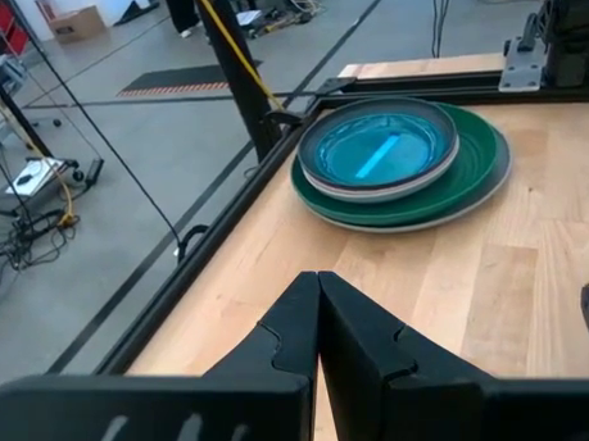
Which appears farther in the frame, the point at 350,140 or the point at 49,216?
the point at 49,216

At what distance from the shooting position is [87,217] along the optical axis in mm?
2585

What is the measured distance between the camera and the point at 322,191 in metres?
0.510

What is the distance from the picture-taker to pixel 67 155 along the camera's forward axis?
335.5 cm

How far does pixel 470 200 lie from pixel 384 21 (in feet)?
13.026

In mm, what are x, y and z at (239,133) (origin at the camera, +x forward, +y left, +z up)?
(2911, 390, 607)

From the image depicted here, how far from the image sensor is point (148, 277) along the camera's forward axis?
198.4 centimetres

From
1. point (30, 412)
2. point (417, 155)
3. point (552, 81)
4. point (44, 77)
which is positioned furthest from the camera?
point (44, 77)

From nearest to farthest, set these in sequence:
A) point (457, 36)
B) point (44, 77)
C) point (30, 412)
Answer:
point (30, 412), point (457, 36), point (44, 77)

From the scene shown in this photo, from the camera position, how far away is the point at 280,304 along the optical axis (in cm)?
8.4

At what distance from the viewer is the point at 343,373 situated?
8.1cm

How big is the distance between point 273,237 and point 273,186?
0.114 meters

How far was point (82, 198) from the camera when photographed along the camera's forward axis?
9.181ft

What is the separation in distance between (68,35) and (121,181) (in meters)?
4.750

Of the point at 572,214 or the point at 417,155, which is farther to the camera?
the point at 417,155

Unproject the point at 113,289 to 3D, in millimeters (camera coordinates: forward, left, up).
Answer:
(1981, 882, -334)

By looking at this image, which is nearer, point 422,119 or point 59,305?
point 422,119

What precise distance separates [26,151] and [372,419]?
411.7 cm

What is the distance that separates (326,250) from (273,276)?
6.9cm

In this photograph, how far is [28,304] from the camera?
2062 mm

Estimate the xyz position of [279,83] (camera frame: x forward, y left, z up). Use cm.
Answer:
(342.7, 13.1, 112.4)

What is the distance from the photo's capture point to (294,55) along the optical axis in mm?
3845

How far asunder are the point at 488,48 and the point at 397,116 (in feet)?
9.336
